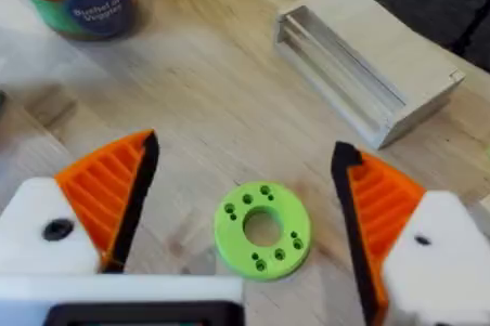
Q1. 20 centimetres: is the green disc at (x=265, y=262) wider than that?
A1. no

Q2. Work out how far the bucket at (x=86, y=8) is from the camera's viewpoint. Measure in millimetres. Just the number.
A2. 431

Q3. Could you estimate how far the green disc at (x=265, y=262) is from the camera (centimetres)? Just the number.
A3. 34.3

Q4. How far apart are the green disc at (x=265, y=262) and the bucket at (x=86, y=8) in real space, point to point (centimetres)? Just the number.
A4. 32.2

